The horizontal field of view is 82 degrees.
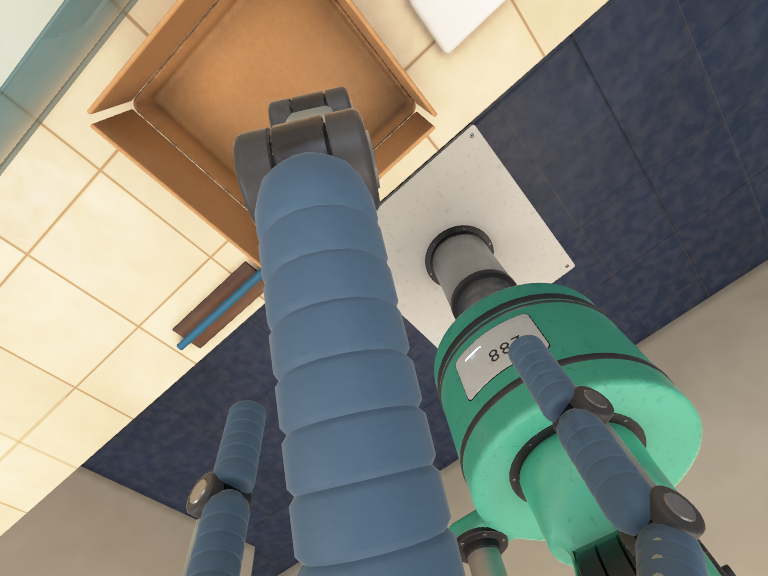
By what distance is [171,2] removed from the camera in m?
0.454

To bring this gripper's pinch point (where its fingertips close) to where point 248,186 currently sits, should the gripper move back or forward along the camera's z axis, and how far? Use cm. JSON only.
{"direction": "back", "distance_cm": 11.9}

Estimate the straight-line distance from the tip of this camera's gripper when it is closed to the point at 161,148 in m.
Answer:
0.371

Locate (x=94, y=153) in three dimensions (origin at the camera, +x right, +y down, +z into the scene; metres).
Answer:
(-0.340, -0.158, 0.517)

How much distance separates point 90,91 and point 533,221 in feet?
3.403

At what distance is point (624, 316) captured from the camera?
183.5 centimetres

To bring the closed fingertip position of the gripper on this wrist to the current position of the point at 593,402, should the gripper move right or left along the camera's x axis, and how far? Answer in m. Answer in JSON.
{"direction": "right", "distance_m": 0.080}

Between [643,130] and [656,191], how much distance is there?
0.786 ft

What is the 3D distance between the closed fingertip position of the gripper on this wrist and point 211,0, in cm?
37.5

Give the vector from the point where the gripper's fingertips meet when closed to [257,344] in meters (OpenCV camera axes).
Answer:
(-0.483, 0.209, 1.523)

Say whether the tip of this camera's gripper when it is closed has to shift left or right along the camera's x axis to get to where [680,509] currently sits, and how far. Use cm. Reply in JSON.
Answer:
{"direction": "right", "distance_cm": 8.7}

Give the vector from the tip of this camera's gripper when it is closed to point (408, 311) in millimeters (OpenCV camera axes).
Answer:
(79, 61, 1140)

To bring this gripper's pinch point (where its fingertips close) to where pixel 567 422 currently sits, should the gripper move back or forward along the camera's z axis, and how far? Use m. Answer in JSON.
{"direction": "back", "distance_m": 0.025}

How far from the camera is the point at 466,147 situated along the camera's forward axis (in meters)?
1.093

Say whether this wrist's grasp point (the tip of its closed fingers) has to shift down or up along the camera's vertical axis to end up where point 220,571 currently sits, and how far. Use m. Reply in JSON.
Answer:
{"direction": "down", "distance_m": 0.074}

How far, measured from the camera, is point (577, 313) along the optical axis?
69.0 cm

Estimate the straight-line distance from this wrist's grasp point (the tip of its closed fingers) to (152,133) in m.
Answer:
0.388

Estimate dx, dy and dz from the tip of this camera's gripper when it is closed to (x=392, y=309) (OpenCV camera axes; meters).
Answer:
(0.007, -0.007, -0.126)

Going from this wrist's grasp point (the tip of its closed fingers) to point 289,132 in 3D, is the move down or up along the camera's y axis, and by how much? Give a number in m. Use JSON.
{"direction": "up", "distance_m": 0.030}

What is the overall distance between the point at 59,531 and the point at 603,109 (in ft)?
8.152
